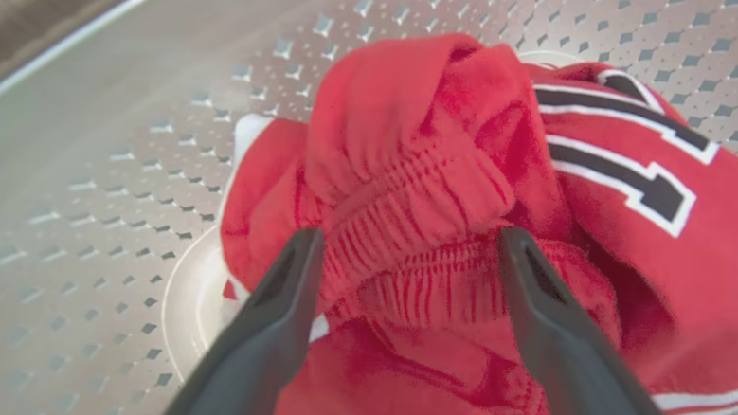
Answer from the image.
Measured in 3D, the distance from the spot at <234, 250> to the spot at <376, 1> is 8.2 cm.
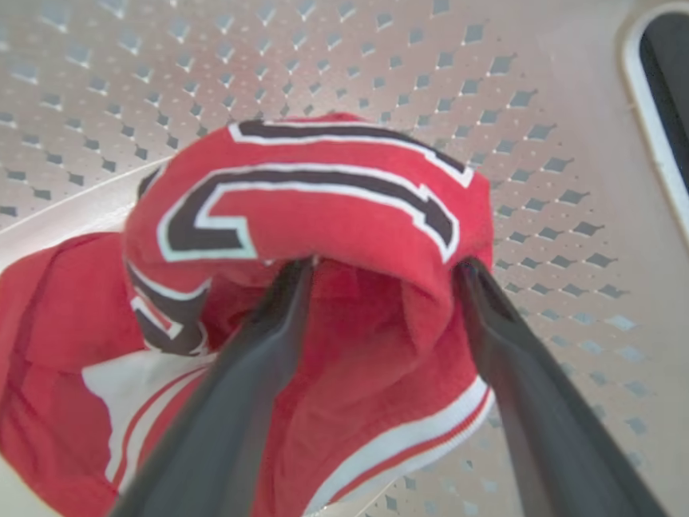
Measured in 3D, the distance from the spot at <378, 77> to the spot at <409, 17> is 3.1 cm.
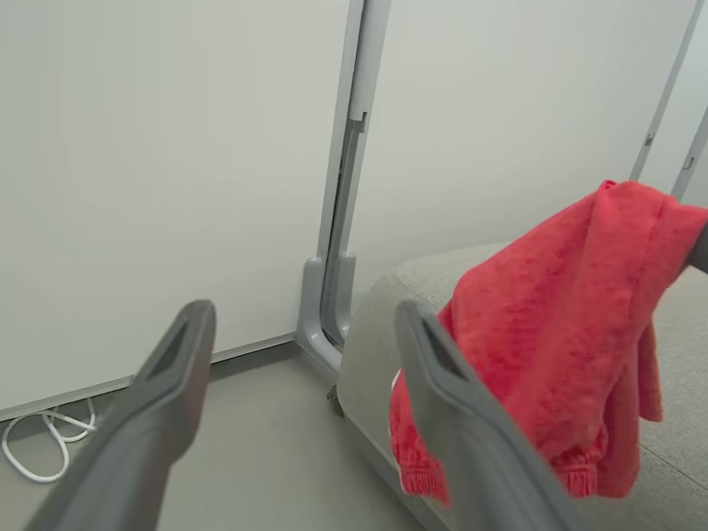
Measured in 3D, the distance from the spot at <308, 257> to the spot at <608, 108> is 92.1 cm.
